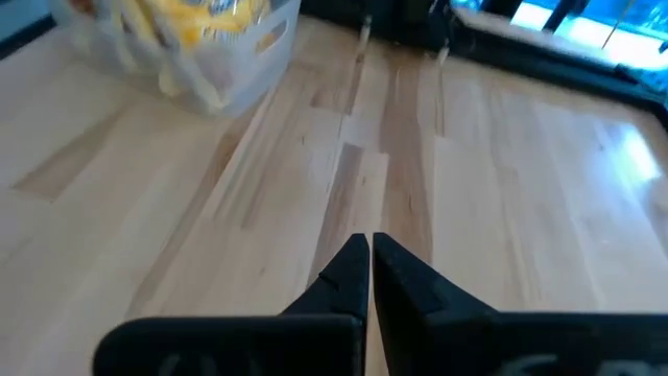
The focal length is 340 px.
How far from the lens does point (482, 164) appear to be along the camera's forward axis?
1.103 feet

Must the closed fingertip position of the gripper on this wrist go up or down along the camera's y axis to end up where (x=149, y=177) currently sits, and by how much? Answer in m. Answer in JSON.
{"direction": "up", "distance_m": 0.028}

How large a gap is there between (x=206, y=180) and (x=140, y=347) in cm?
24.4

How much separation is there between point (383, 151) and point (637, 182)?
0.936 feet

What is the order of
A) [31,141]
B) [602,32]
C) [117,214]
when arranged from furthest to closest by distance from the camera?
[602,32] > [31,141] > [117,214]

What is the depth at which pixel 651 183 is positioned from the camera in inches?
14.47

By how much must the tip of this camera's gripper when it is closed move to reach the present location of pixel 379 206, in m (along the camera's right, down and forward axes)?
(0.021, -0.004, 0.170)

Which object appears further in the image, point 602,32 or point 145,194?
point 602,32

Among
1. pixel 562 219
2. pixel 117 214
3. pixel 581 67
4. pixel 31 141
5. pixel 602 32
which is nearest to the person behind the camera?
pixel 117 214

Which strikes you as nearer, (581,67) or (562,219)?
(562,219)

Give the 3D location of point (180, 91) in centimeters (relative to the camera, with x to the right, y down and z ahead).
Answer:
(-14.7, -8.9, 30.8)

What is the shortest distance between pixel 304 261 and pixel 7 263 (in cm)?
17.7

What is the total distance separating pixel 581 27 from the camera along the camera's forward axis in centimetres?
279.7

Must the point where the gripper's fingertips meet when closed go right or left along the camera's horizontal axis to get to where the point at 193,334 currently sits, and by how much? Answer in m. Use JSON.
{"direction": "left", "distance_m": 0.026}

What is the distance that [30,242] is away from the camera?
0.210 metres

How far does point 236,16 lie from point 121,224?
177mm

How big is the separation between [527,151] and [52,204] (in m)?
0.421

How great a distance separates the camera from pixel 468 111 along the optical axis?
1.275 ft

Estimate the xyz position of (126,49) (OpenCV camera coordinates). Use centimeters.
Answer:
(-18.6, -12.1, 29.2)

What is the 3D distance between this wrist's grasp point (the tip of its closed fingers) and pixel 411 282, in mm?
38

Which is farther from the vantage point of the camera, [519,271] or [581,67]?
[581,67]

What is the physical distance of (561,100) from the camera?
0.443 metres

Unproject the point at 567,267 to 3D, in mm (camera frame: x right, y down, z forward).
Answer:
(186, 65, 276)

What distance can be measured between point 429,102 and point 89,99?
333 millimetres

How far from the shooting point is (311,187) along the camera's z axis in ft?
0.915

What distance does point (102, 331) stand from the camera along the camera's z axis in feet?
0.618

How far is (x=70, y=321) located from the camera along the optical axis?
0.619 ft
